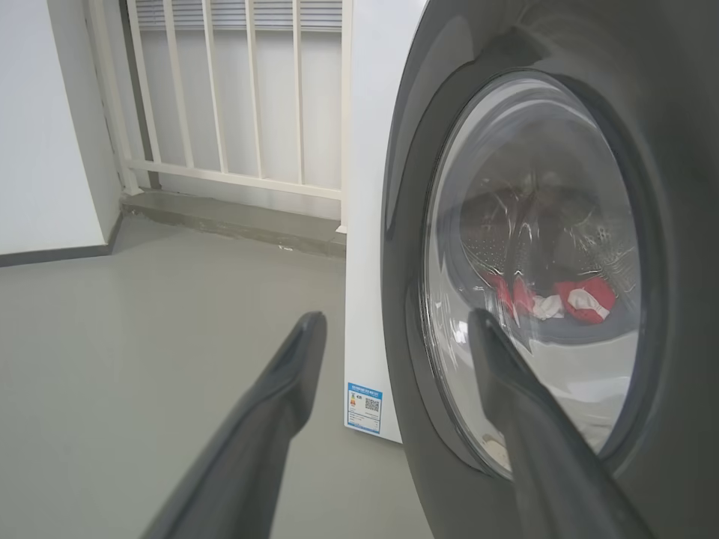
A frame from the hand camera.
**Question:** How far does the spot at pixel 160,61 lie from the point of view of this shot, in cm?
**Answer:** 146.9 cm

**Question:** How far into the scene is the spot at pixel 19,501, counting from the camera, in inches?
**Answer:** 23.4 in

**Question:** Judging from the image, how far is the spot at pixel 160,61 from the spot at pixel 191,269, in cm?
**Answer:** 86.3 cm

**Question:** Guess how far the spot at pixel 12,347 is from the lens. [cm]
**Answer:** 95.1 cm

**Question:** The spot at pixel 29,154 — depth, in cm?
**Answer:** 128.8 cm

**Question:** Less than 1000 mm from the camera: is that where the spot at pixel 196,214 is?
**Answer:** no

